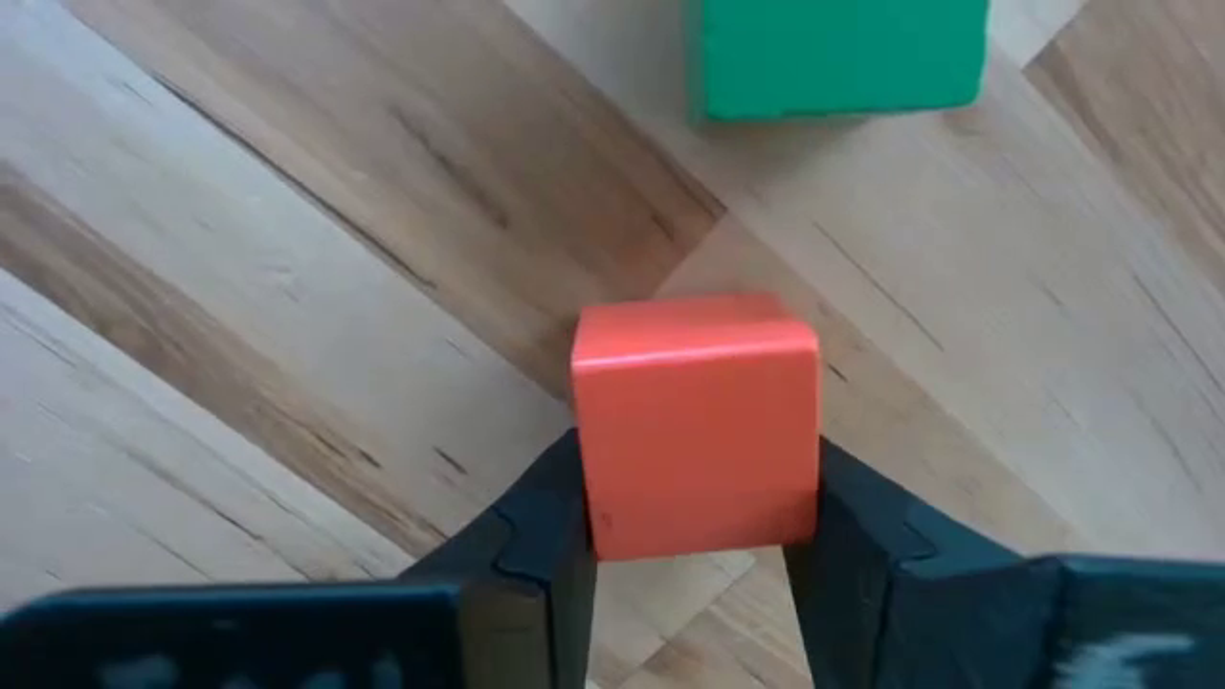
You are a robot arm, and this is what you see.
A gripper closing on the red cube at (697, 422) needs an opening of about 3.0cm.
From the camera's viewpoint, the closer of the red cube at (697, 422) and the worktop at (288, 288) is the red cube.
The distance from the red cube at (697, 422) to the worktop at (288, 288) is 7.3cm.
